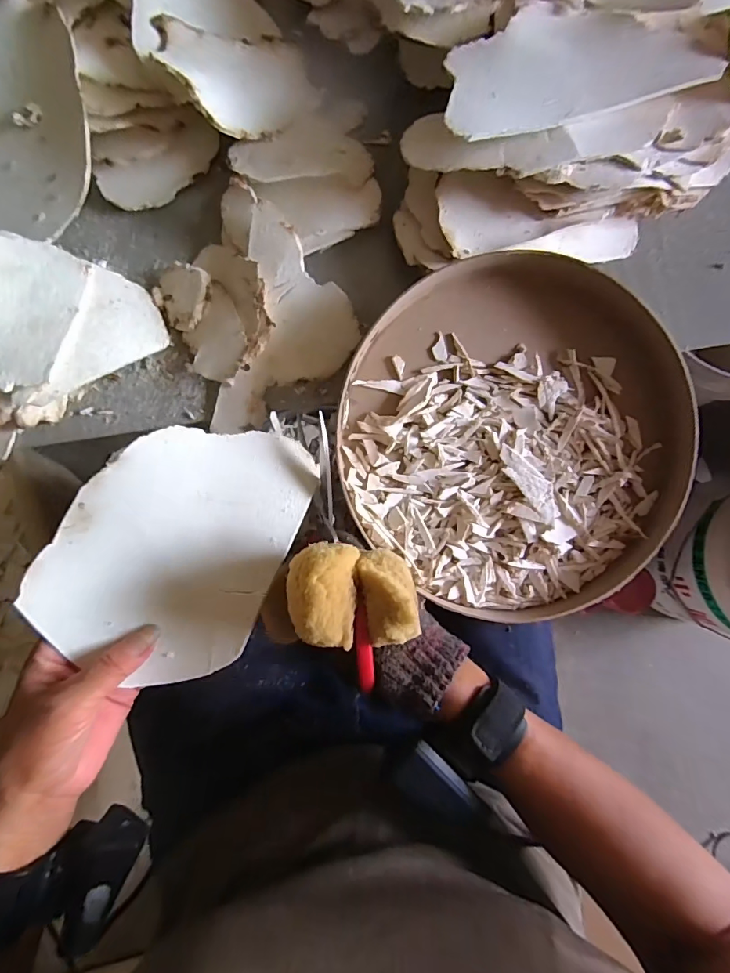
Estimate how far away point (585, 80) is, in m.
0.337
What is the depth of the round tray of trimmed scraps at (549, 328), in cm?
38.8
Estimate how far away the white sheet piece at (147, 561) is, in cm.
29.1
